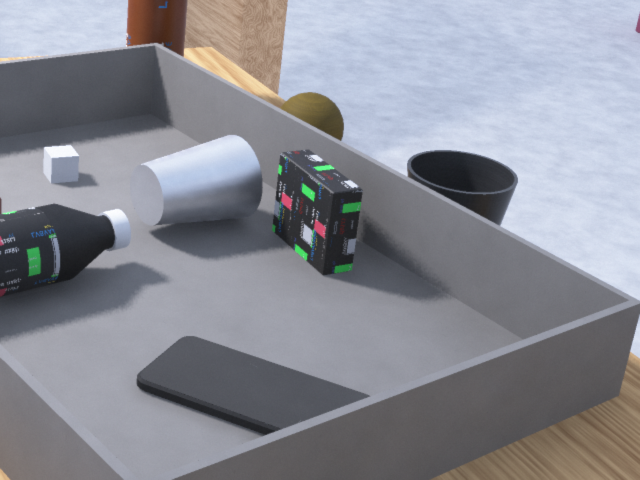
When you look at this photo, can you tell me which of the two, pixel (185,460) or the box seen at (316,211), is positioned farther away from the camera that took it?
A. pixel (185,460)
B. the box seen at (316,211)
B.
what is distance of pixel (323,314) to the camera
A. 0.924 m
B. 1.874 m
A.
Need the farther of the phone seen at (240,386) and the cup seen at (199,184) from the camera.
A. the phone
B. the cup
B.
